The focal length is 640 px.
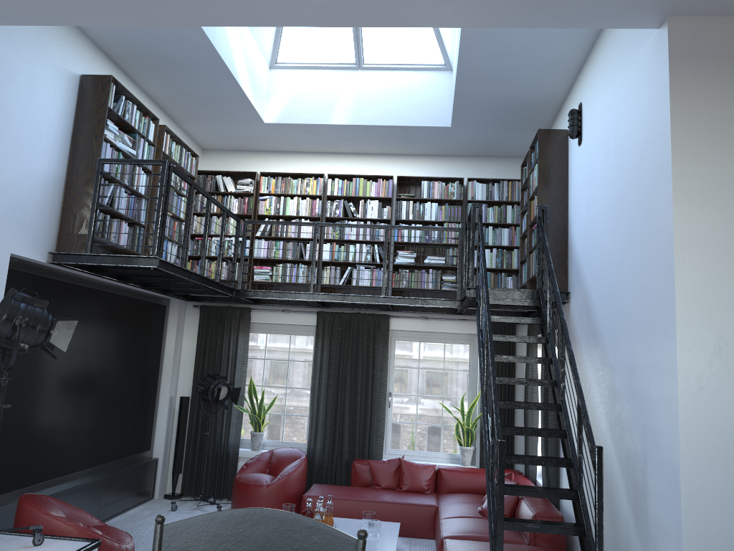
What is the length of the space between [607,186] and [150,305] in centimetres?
532

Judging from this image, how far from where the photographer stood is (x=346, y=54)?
297 inches

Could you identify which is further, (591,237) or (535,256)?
(535,256)

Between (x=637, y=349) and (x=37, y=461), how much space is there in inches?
194

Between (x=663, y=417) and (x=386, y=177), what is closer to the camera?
(x=663, y=417)

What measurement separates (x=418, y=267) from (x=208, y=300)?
9.15 feet

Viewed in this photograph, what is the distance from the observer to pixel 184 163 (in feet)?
24.4

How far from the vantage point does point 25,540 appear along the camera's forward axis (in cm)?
404

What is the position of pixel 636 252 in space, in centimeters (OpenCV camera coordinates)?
(172, 2, 407)

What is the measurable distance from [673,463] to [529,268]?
3415 millimetres

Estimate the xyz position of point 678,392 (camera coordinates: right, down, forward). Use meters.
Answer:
(1.62, 0.74, 3.30)

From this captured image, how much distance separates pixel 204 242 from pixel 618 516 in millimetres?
4365

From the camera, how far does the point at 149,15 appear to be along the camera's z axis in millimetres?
4005

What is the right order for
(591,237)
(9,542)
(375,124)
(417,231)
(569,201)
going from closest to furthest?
1. (9,542)
2. (591,237)
3. (569,201)
4. (375,124)
5. (417,231)

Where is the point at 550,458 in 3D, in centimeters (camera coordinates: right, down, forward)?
(126, 143, 435)

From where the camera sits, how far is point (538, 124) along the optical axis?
23.6ft

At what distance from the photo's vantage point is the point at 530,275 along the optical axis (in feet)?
21.6

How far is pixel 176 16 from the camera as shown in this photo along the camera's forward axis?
13.1ft

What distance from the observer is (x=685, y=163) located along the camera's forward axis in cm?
352

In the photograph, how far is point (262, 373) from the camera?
828 centimetres

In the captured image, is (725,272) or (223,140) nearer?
(725,272)

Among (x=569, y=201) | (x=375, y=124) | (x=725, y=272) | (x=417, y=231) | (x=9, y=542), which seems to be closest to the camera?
(x=725, y=272)

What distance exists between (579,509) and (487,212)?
444cm
